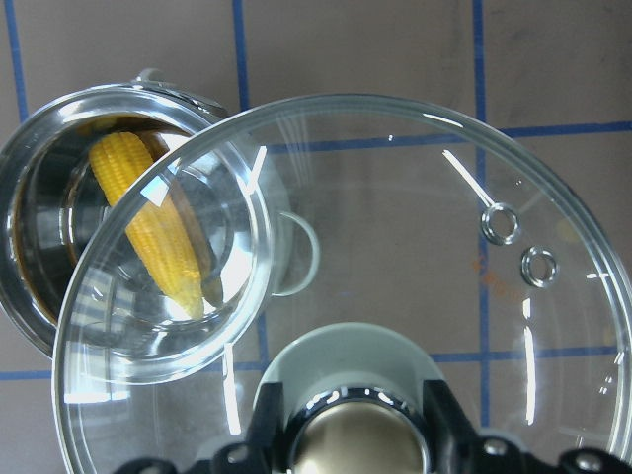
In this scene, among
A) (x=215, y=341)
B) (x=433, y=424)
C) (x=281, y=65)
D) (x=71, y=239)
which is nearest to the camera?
(x=433, y=424)

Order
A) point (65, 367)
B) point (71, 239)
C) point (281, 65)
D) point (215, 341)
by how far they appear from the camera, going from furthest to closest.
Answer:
point (281, 65) → point (71, 239) → point (215, 341) → point (65, 367)

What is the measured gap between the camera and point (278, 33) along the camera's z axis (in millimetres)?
468

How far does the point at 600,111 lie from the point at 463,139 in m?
0.37

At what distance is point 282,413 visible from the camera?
143 mm

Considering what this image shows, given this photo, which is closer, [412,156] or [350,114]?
[350,114]

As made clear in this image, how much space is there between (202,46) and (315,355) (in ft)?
1.35

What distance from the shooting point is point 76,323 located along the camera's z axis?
19.5 centimetres

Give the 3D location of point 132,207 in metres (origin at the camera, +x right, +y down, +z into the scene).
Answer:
(-0.081, -0.011, 0.195)

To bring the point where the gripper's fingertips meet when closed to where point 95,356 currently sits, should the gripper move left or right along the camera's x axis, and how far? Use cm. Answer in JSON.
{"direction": "left", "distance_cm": 11.3}

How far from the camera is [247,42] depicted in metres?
0.47

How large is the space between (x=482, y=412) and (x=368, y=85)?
1.227ft

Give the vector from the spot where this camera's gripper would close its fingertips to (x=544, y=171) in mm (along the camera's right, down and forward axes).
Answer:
(78, -85, 22)

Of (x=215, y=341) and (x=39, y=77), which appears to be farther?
(x=39, y=77)

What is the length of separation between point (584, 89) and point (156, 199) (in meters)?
0.45

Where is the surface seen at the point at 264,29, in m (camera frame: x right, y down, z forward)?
(-0.059, -0.210, 0.468)

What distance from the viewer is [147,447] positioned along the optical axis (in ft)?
0.73

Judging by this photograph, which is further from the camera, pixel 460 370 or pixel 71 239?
pixel 460 370

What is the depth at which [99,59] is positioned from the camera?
0.48 meters

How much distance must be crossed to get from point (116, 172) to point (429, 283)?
1.074 ft

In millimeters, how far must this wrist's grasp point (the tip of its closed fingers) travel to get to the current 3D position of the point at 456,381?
382

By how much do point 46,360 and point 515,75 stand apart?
0.60 meters

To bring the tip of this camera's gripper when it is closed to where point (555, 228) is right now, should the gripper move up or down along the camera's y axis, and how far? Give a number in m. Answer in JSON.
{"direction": "up", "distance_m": 0.062}

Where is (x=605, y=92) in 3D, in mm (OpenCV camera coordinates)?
(290, -145, 464)

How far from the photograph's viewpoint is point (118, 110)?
0.36 metres

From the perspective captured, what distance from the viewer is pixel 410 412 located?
13.8 cm

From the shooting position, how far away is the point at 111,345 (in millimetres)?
211
